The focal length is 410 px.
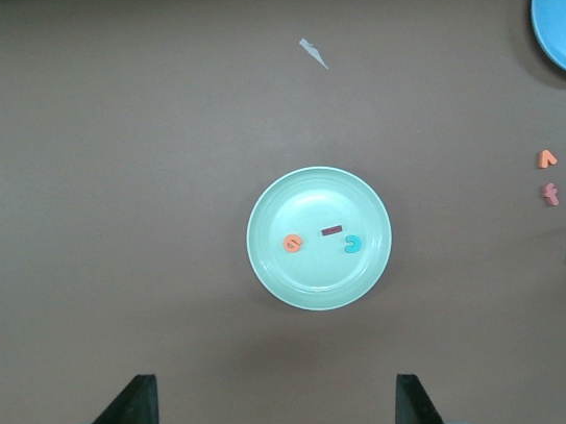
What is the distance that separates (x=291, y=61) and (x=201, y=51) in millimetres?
124

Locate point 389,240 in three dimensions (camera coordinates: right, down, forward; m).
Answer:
(0.146, 0.039, 0.546)

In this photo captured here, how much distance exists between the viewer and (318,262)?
0.569m

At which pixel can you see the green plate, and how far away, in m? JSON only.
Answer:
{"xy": [319, 292], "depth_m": 0.568}

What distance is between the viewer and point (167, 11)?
56.9 cm

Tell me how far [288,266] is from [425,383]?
0.272m

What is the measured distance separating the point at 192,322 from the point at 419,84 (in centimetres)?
46.7

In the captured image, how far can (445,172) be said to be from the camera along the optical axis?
571 mm

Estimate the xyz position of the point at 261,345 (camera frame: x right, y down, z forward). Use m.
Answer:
(-0.031, 0.193, 0.578)

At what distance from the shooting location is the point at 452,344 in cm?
57.6

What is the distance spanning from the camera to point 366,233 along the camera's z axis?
1.848ft

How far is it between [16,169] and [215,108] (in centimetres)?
28.7

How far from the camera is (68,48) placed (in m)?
0.571

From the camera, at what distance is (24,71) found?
573mm

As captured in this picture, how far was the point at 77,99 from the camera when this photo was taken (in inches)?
22.56
